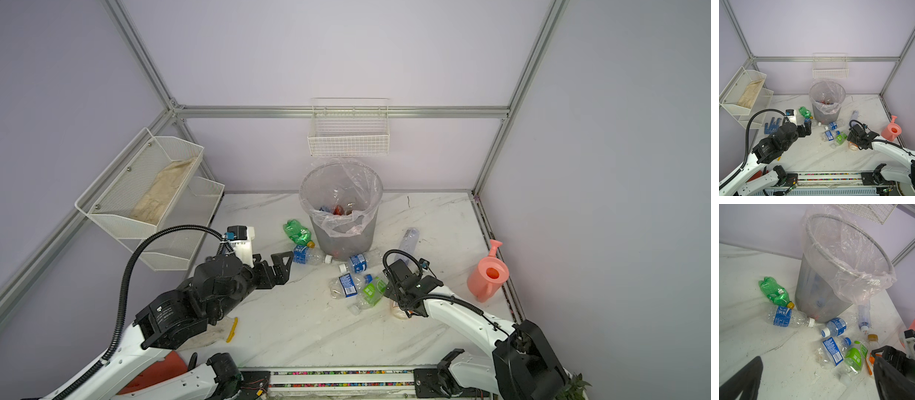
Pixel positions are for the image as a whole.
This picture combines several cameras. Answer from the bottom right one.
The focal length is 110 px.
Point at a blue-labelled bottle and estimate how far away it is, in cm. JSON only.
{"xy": [784, 317], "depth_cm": 35.7}
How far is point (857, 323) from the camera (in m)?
0.534
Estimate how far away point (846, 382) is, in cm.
34.2
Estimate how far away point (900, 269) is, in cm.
76.9
